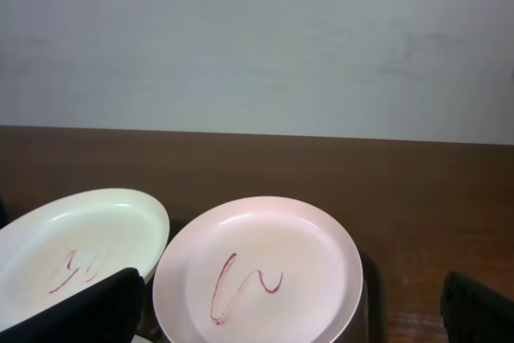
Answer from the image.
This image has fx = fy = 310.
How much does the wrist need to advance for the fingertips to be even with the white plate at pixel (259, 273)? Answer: The axial distance from the jaws to the white plate at pixel (259, 273) is 15.4 cm.
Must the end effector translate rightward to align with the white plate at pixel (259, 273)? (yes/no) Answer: No
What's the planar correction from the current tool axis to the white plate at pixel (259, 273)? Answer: The sideways and vertical offset from the gripper's axis to the white plate at pixel (259, 273) is 2.9 cm to the left and 13.8 cm down.
